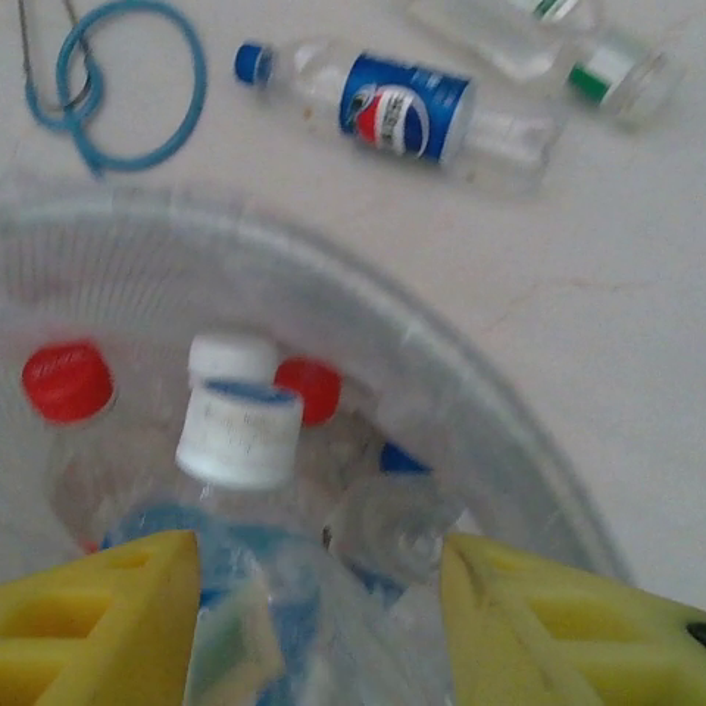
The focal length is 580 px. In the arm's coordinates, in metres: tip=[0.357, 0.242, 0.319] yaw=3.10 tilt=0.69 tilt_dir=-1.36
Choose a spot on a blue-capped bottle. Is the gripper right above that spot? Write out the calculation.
Blue-capped bottle: pixel (411, 111)
Spot straight below the gripper: (407, 494)
Gap right in the image ≈ 0.011 m
Gap up in the image ≈ 0.242 m
Image right, in the arm's axes = (cos(yaw), sin(yaw)) = (cos(3.10), sin(3.10)) = (-0.999, 0.042)
Image up, in the arm's axes = (-sin(yaw), cos(yaw)) = (-0.042, -0.999)
Move = gap right × image right + gap up × image up = 0.011 × (-0.999, 0.042) + 0.242 × (-0.042, -0.999) = (-0.021, -0.241) m
Goal = tip + move = (0.357, 0.242) + (-0.021, -0.241) = (0.336, 0.001) m
Distance to move = √((-0.021)² + (-0.241)²) = 0.242 m
Lined up (within 0.02 m)? 0.242 ≥ 0.02, so no
